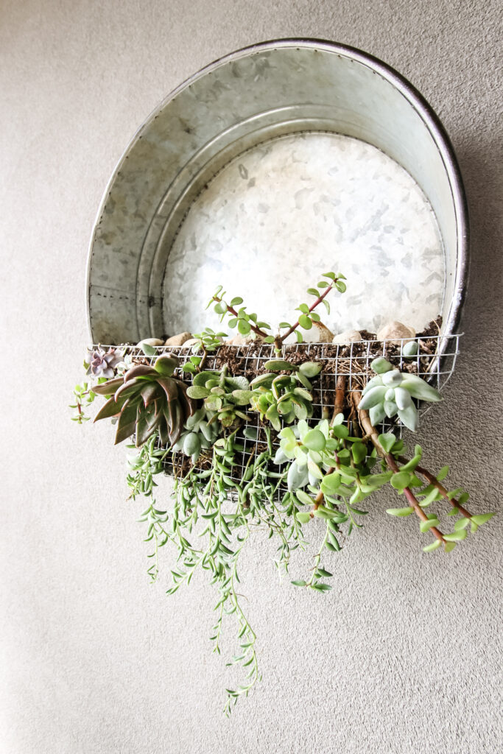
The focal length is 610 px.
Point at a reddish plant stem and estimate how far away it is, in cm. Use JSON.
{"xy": [391, 464], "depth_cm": 47.6}
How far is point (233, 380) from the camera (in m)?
0.563
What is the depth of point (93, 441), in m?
0.936
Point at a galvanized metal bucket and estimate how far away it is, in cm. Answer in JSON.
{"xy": [235, 129], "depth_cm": 73.7}
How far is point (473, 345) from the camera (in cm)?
59.2
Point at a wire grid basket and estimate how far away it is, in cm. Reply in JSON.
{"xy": [322, 382], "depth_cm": 54.0}
